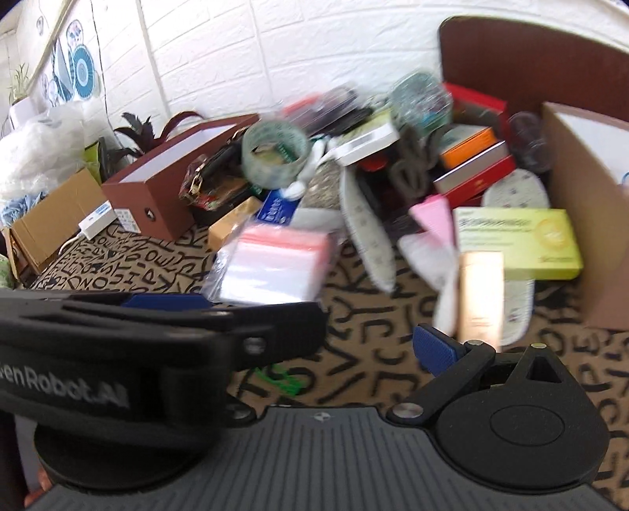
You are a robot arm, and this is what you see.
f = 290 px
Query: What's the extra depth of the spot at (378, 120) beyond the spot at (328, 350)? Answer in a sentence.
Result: The offset in depth of the spot at (378, 120) relative to the spot at (328, 350) is 8.6 centimeters.
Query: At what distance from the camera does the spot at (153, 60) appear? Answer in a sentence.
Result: The spot at (153, 60) appears at a camera distance of 52.5 centimeters.
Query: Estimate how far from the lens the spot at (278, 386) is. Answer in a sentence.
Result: The camera depth at the spot at (278, 386) is 20.7 centimeters.
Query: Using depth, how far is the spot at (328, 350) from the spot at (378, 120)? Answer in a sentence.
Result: The real-world distance between the spot at (328, 350) and the spot at (378, 120) is approximately 25.5 centimeters.
